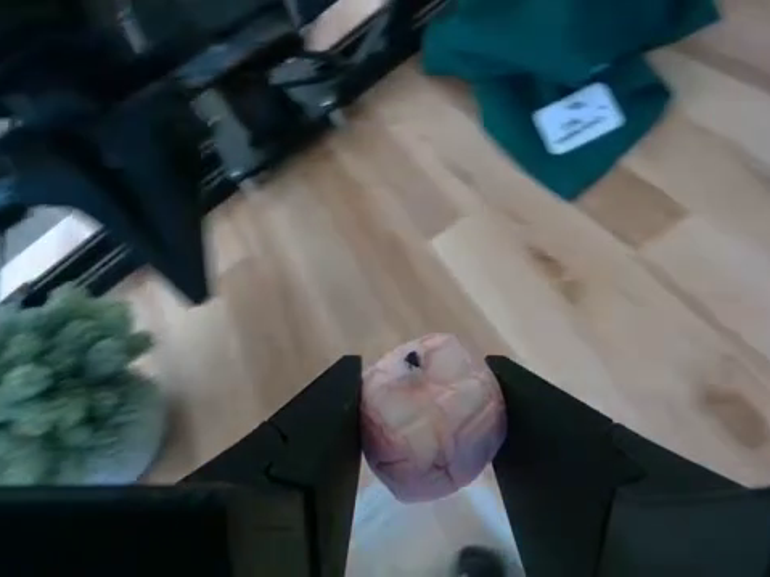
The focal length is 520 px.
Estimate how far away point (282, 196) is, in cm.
48.1
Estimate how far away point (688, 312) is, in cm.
27.3
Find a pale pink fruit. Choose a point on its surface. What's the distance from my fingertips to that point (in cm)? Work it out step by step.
Where the fingertips would meet: pixel (433, 383), depth ≈ 11.0 cm
Pale pink fruit: pixel (433, 407), depth ≈ 8.8 cm
Ahead = object depth − fingertip depth = 8.8 − 11.0 = -2.2 cm
Right of the fingertips ≈ -0.2 cm
Down from the fingertips ≈ 0.0 cm
Total distance = √(ahead² + right² + down²) = √((-2.2)² + (-0.2)² + 0.0²) = 2.2 cm
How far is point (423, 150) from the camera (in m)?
0.426
